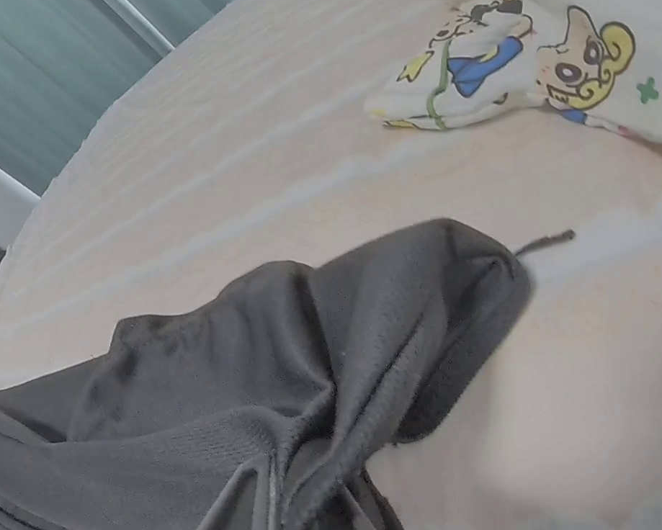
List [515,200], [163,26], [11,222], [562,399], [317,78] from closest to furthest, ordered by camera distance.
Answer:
[562,399], [515,200], [317,78], [163,26], [11,222]

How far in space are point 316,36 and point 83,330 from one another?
1.117 feet

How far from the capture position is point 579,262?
10.2cm

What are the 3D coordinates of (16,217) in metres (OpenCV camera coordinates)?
(-2.069, -0.328, 1.930)

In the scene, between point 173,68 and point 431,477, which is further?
point 173,68

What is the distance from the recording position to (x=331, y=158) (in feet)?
0.64

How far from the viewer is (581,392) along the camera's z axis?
85mm

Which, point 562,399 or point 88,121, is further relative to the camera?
point 88,121

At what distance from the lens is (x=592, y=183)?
0.11m

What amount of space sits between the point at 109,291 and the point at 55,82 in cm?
188.0

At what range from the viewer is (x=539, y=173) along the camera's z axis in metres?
0.12

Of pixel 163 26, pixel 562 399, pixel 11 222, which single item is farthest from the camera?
pixel 11 222

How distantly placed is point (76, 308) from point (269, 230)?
23.0 centimetres

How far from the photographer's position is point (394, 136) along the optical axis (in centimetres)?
17.7

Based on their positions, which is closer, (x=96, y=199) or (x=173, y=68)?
(x=96, y=199)

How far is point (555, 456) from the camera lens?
0.08 meters

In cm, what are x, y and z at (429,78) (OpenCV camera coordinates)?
(4.6, -8.3, 15.8)

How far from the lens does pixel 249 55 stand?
0.43 metres

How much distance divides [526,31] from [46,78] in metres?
2.09

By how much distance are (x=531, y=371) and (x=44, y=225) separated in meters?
0.91

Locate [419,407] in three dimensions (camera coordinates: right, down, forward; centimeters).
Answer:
(2.5, 3.9, 9.9)

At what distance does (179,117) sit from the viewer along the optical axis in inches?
17.57

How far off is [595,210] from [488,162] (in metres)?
0.04
